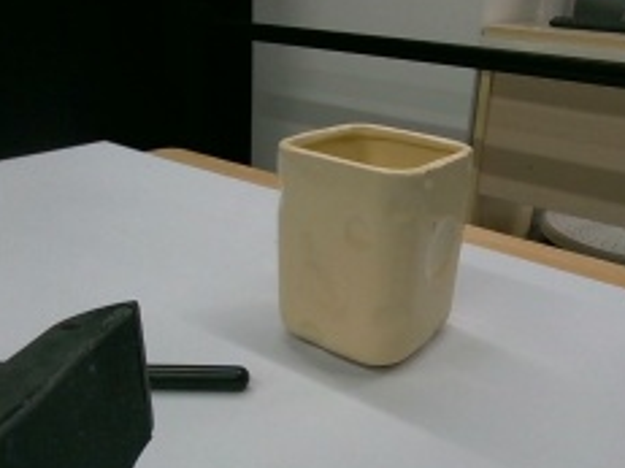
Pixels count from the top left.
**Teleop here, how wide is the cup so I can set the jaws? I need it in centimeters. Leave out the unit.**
9.3

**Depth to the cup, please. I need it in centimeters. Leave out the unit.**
26.2

